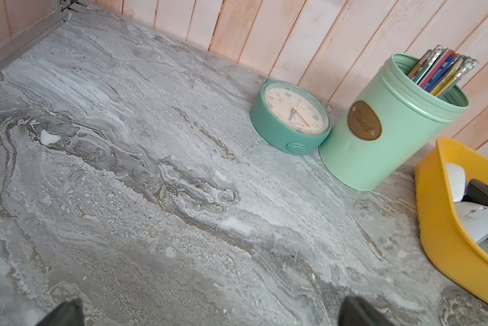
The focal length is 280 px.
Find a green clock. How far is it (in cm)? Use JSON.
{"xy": [290, 122], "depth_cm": 40.1}
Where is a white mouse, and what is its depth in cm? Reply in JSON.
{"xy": [483, 220], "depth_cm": 35.8}
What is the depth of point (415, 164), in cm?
49.8
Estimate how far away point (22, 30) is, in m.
0.464
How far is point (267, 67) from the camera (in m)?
0.562
